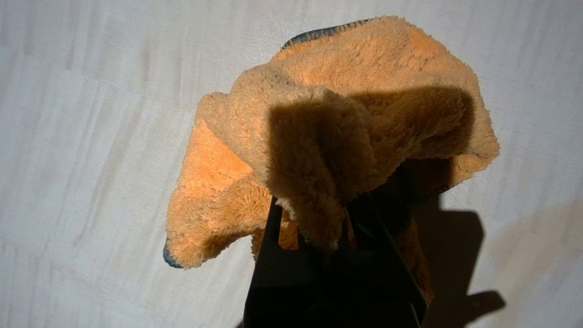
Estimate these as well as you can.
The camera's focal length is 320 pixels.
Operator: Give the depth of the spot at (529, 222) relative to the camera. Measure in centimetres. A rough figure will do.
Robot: About 16 cm
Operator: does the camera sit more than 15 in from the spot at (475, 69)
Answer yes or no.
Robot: No
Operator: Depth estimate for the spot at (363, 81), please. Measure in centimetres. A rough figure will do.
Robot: About 12 cm
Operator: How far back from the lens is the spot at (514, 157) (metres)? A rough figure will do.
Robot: About 0.16 m
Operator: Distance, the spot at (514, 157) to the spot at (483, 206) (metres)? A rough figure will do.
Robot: About 0.03 m
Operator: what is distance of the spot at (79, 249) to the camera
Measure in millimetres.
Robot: About 213 mm
